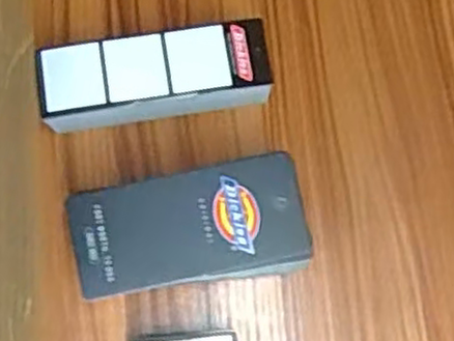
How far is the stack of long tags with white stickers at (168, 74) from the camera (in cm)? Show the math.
Endpoints: (38, 92), (269, 59)
True span ~ 12.8 cm
Span in pixels = sqrt((269 - 38)**2 + (92 - 59)**2) = 233 px
Focal length ~ 760 px
Depth = focal length * true span / span in pixels = 760 * 12.8 / 233 = 41.8 cm
